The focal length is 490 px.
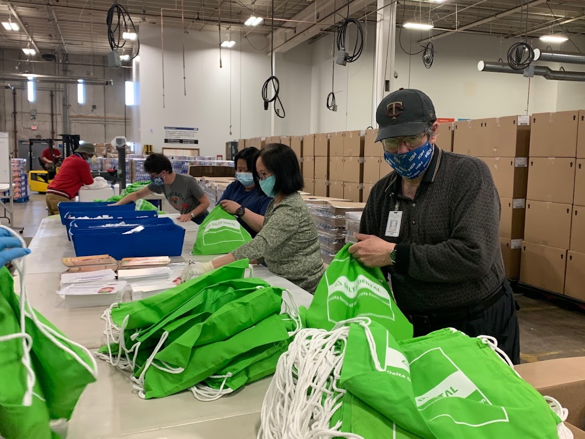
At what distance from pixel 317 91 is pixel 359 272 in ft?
45.4

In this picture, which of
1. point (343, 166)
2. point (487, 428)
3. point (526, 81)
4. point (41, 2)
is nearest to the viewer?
point (487, 428)

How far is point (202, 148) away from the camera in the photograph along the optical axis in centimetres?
1417

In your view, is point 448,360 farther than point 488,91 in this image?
No

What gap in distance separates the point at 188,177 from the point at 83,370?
4.08 meters

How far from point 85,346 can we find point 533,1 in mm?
12198

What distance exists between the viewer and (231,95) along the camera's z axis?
1440 cm

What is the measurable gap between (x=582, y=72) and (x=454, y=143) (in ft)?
25.4

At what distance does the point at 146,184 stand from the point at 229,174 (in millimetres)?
3580

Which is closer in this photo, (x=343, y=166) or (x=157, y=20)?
(x=343, y=166)

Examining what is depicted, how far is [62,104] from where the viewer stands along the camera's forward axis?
1958 cm

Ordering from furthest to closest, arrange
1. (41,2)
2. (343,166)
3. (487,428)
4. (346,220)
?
(41,2) > (343,166) > (346,220) > (487,428)

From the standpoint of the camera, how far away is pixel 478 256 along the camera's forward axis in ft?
5.18

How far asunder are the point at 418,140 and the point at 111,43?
523 cm

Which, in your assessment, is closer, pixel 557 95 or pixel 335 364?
pixel 335 364

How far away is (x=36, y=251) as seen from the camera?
126 inches

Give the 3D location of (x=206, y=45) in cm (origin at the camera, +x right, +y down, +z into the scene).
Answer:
(-244, -494, 1399)

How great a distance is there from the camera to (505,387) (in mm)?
1003

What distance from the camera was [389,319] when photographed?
151cm

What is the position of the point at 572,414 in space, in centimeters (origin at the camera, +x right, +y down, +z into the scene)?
(76, 53, 135)

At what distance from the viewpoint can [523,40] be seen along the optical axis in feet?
46.9

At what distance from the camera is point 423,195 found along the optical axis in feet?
5.72

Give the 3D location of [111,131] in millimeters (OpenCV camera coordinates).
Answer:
(-7517, -3632, 20438)
